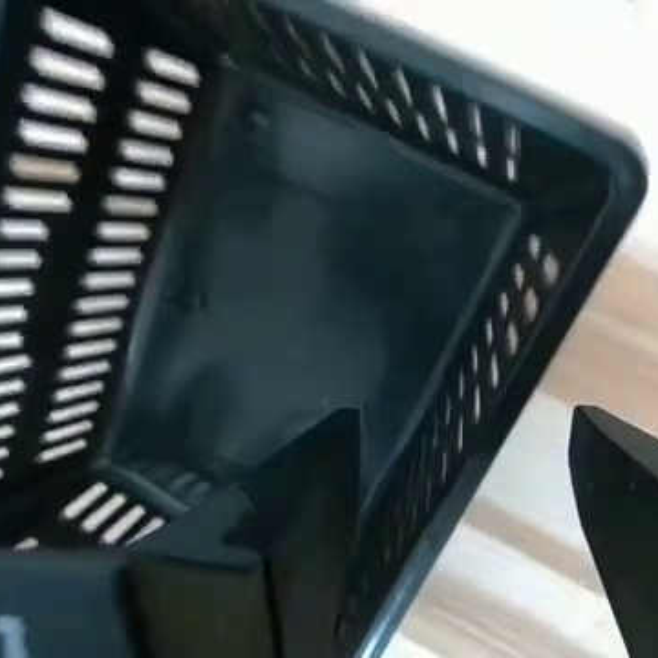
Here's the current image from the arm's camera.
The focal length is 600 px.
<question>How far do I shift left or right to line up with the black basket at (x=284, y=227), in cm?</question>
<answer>4.5 centimeters left.</answer>
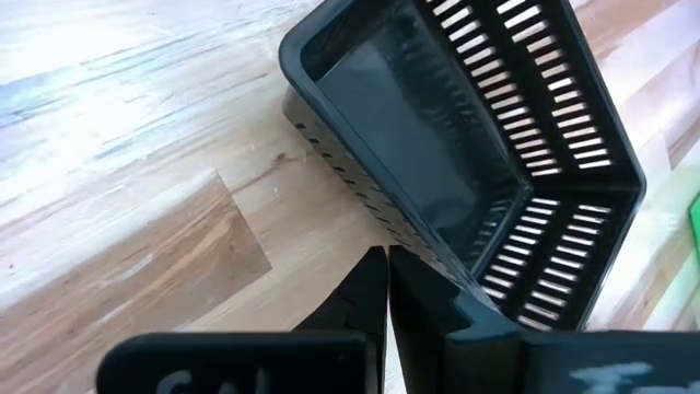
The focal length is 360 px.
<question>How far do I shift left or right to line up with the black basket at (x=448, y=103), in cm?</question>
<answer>3.7 centimeters right.</answer>
